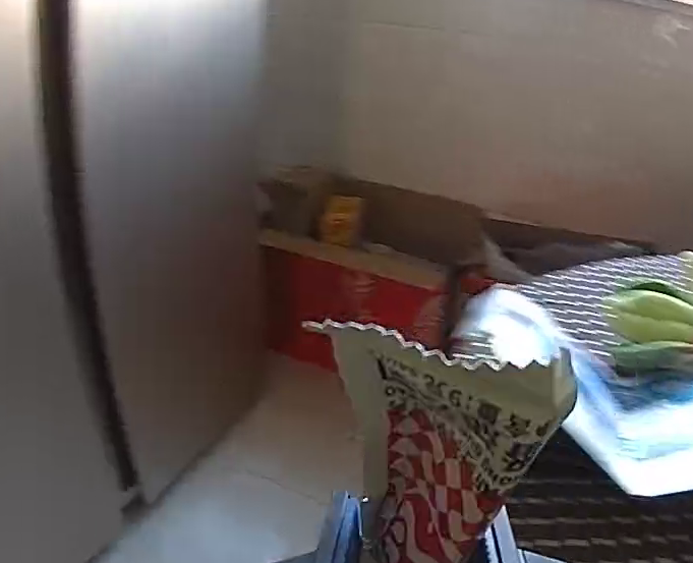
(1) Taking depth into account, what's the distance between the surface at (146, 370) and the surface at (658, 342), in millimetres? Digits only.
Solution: 905
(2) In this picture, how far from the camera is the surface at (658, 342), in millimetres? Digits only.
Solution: 299
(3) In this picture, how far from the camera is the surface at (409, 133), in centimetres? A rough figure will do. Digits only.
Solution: 150
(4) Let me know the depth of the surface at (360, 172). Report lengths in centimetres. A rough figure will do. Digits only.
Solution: 160
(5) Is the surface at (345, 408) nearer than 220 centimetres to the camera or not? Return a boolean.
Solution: True
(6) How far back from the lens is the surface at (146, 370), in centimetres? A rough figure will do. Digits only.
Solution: 104
